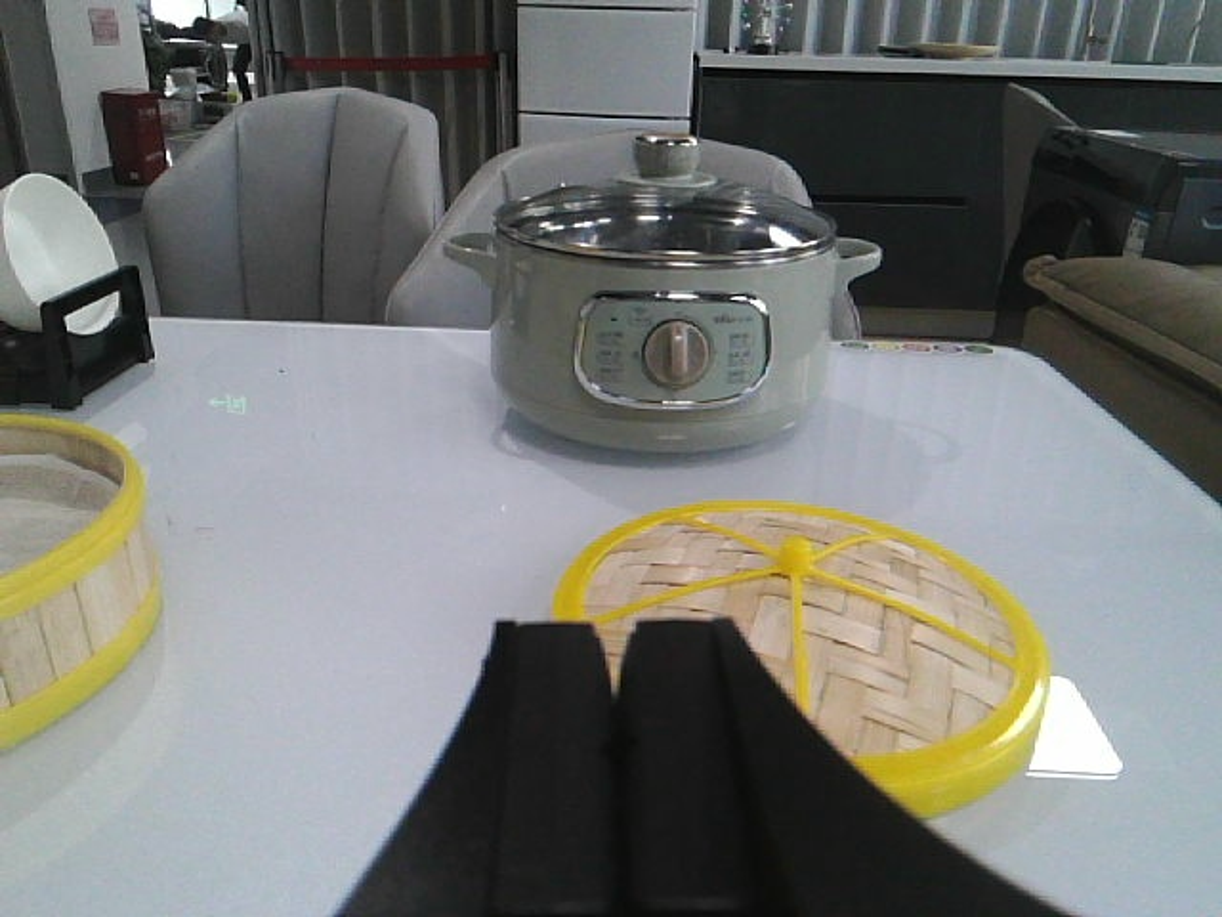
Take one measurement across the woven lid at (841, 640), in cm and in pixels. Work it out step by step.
Physical size: about 21.9 cm
Endpoints: (603, 535), (1039, 729)
Size in pixels = sqrt((1039 - 603)^2 + (729 - 535)^2) = 477 px
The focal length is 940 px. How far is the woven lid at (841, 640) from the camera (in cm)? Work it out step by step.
Distance from the camera = focal length * physical size / size in pixels = 940 * 21.9 / 477 = 43.2 cm
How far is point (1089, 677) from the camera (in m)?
0.43
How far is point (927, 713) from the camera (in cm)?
36.4
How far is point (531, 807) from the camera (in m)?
0.08
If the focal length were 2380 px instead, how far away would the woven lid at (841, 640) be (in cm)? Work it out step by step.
Distance from the camera = focal length * physical size / size in pixels = 2380 * 21.9 / 477 = 109.3 cm
